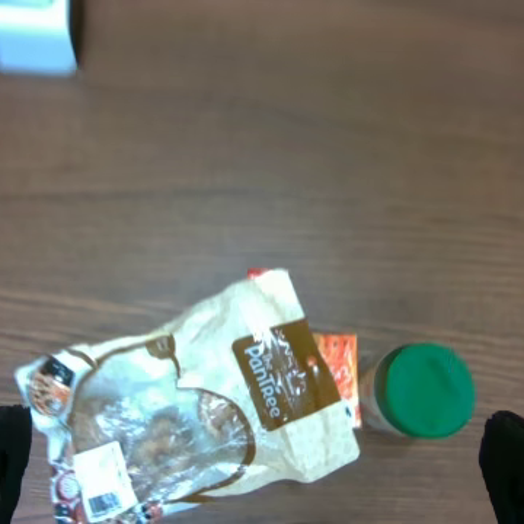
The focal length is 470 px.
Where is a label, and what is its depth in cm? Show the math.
Location: (99, 473)
Edges: (80, 491), (128, 474)
Apparent size = √((128 - 80)² + (491 - 474)²) = 51 px
Actual size ≈ 3.6 cm
Depth = focal length · actual size / apparent size = 470 · 3.6 / 51 = 33.2 cm
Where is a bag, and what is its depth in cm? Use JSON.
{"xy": [189, 415], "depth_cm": 34.5}
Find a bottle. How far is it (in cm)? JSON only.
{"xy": [424, 392], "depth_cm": 32.8}
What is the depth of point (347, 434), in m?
0.350
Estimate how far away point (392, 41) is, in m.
0.514
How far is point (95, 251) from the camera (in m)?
0.414
